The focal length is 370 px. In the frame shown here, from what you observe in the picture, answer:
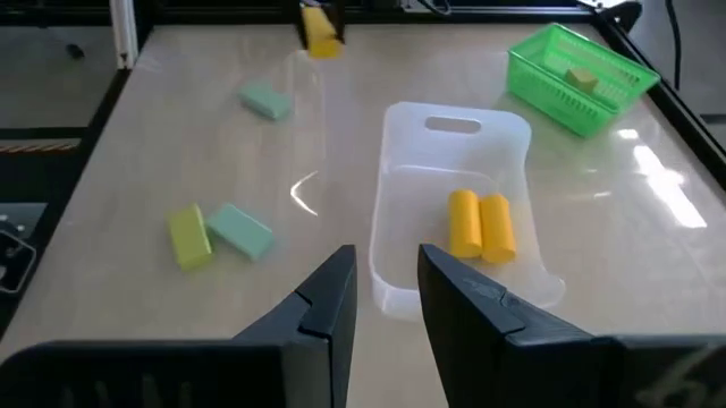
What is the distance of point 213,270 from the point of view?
33.6 cm

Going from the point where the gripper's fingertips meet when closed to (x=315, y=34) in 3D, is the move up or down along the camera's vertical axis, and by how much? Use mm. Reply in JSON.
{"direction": "up", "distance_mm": 148}

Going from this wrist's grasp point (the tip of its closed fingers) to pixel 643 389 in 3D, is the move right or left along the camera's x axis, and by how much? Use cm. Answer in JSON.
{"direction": "right", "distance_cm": 1.7}

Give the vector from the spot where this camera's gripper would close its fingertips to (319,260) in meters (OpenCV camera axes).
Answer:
(-0.049, 0.037, 0.237)

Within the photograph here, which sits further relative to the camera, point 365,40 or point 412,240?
point 365,40

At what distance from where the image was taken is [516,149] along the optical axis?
14.11 inches

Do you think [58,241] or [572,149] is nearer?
[58,241]

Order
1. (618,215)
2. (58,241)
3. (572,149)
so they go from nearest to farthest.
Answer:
(58,241), (618,215), (572,149)

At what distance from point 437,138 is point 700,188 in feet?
1.024

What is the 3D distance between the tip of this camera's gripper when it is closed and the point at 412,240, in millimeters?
256

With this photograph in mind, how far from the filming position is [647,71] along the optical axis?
1.462 ft

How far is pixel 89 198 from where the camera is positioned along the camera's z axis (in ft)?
1.238

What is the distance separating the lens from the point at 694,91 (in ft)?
6.224

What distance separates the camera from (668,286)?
0.343 metres

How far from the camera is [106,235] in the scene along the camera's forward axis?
0.353 meters

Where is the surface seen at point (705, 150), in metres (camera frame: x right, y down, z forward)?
(0.413, -0.060, 0.438)

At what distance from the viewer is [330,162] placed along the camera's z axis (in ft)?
1.367

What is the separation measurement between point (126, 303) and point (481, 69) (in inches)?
20.19

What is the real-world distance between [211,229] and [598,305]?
362 mm

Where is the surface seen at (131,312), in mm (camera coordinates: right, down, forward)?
(-195, 95, 312)

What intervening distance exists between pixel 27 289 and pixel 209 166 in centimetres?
19.1

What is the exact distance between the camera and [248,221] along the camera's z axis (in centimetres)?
35.3

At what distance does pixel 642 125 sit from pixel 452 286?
537 mm

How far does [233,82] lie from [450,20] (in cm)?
35.9

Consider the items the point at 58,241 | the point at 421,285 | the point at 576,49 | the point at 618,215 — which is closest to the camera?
the point at 421,285

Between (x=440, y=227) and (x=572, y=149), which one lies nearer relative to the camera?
(x=440, y=227)

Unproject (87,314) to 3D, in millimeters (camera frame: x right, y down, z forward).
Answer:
(-230, 96, 309)
